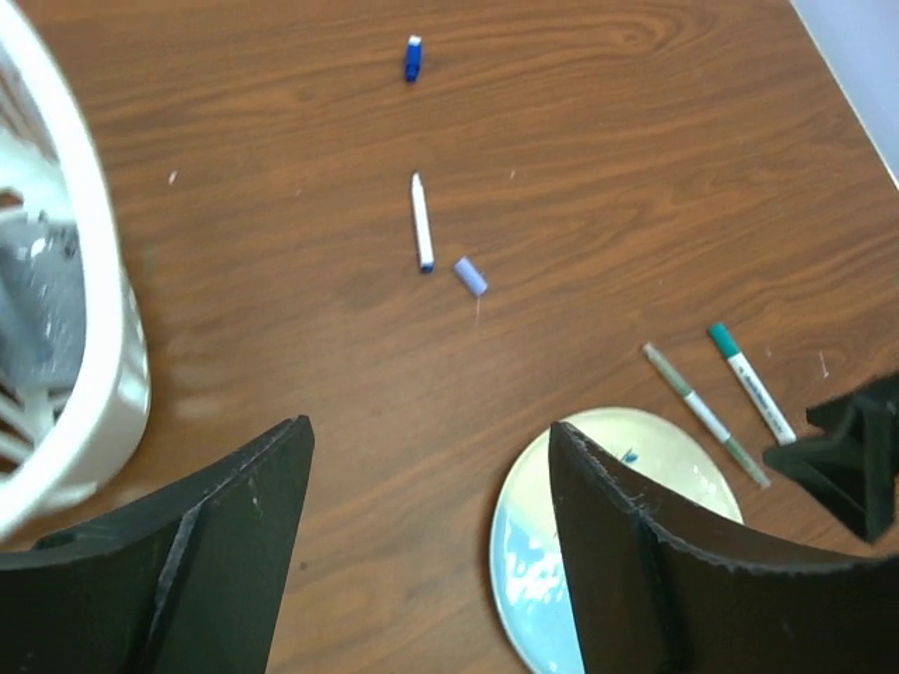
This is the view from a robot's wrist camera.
- the round plate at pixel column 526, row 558 L/R of the fingertips: right
- the white pen at pixel column 419, row 207 offset from the gripper tips along pointing direction (inches): 11
- end effector to the round plate axial (inches): 2
- the white pen at pixel column 419, row 207 lateral side relative to the gripper: left
